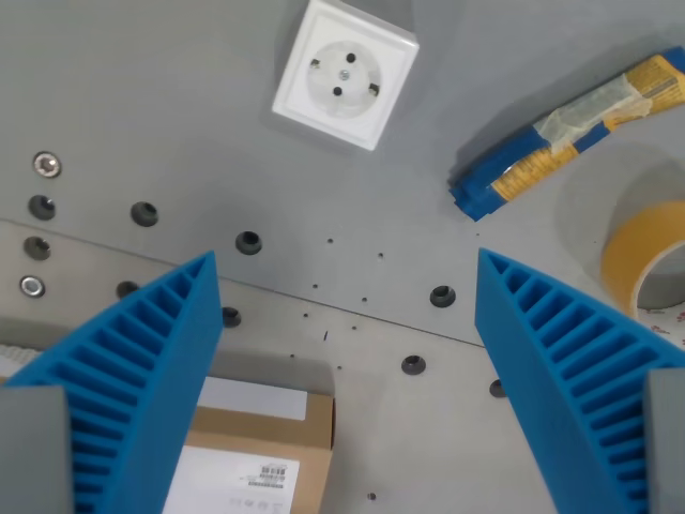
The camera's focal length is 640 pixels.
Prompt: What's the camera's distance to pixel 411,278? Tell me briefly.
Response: Approximately 45.2 cm.

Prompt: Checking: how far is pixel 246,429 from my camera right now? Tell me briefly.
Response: That's 43.8 cm.

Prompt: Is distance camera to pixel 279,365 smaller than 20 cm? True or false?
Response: false

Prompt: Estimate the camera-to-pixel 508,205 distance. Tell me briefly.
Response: That's 42.8 cm.

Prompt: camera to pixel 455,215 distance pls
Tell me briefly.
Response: 43.1 cm or so.

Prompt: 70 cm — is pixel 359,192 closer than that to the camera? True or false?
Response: true

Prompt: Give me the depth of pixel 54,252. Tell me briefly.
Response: That's 44.4 cm.

